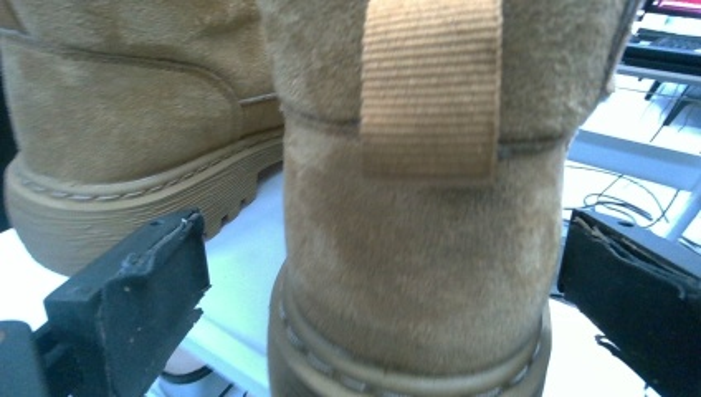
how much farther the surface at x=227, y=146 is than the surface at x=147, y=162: 4 centimeters
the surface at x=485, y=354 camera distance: 7 centimeters
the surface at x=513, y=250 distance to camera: 6 centimeters
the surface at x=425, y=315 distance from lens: 8 centimeters
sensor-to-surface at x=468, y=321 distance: 8 centimeters
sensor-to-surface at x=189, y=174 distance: 16 centimeters
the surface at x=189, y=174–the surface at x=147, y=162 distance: 2 centimeters
